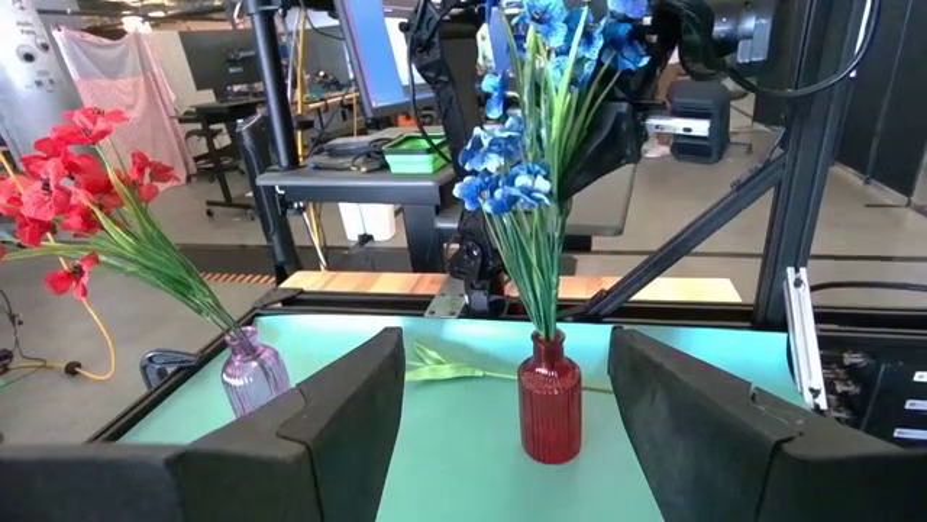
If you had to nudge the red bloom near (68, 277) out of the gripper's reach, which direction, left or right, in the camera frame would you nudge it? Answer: Left.
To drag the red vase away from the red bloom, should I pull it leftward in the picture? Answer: No.
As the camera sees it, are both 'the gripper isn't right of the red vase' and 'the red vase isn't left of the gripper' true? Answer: Yes.
